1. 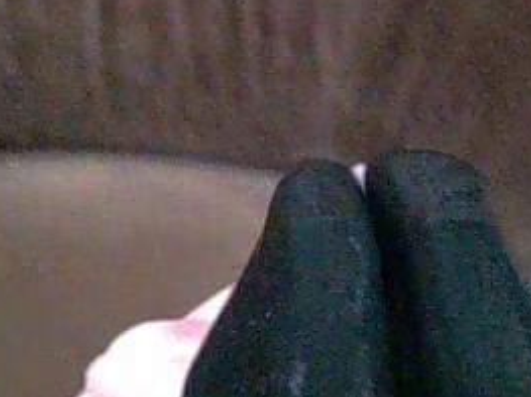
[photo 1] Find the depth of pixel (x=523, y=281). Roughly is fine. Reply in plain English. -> I'd estimate 0.07 meters.
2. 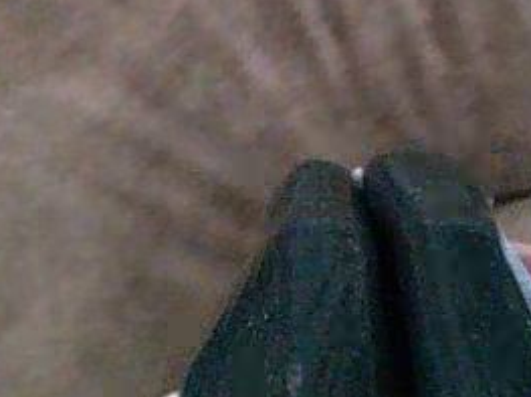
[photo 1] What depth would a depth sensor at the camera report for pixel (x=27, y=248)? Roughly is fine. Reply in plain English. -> Estimated at 0.58 meters.
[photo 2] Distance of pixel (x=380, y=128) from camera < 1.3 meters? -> yes
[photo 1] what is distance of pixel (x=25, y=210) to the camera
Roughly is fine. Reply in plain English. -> Roughly 0.61 meters.
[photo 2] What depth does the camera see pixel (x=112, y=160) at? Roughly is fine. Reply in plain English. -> Somewhere near 0.52 meters.
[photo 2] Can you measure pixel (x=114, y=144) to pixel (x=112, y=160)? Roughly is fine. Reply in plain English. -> Close to 0.01 meters.
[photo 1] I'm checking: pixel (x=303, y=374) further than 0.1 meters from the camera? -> no
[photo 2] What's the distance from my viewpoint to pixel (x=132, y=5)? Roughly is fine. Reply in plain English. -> Looks like 0.49 meters.
